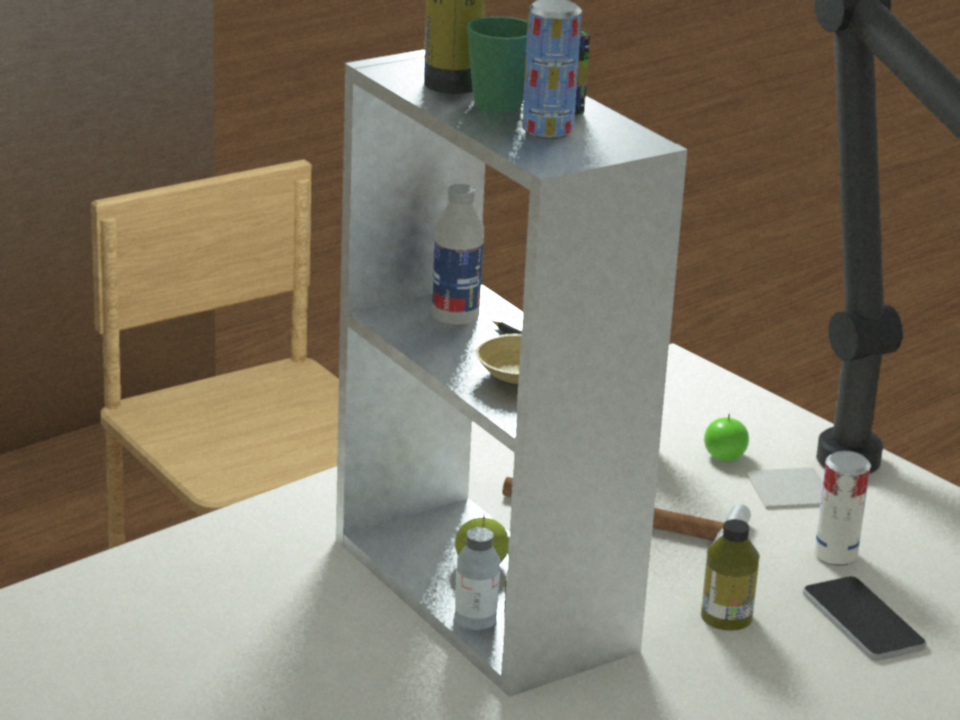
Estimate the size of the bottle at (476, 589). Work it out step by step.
Actual size ≈ 11.8 cm
Edge pixels: (474, 629), (480, 528)
Apparent size = sqrt((480 - 474)^2 + (629 - 528)^2) = 101 px
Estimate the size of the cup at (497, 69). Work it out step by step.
Actual size ≈ 10.6 cm
Edge pixels: (497, 16), (497, 112)
Apparent size = 112 - 16 = 96 px
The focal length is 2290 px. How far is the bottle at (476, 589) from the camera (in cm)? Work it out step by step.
Depth = focal length * actual size / apparent size = 2290 * 11.8 / 101 = 267.5 cm
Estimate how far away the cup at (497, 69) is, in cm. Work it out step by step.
Depth = focal length * actual size / apparent size = 2290 * 10.6 / 96 = 252.9 cm
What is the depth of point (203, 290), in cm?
407.1
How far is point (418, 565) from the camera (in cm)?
270.8
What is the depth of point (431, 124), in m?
2.39
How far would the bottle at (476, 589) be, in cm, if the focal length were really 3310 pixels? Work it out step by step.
Depth = focal length * actual size / apparent size = 3310 * 11.8 / 101 = 386.7 cm
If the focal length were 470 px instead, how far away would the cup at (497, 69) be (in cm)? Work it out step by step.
Depth = focal length * actual size / apparent size = 470 * 10.6 / 96 = 51.9 cm
